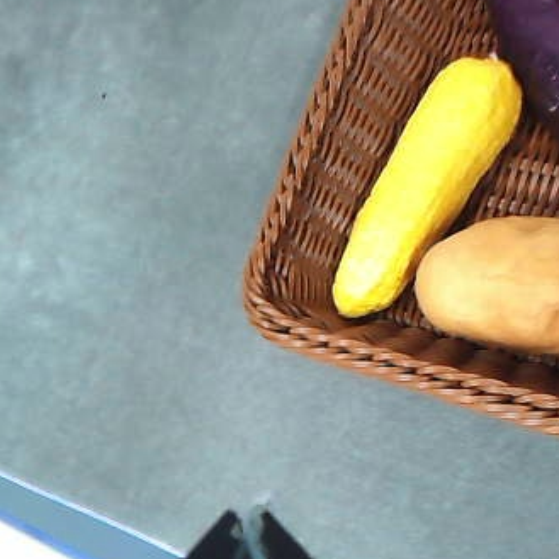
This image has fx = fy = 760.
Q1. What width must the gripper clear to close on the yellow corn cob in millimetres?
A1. 38 millimetres

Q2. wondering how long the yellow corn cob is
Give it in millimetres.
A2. 130 millimetres

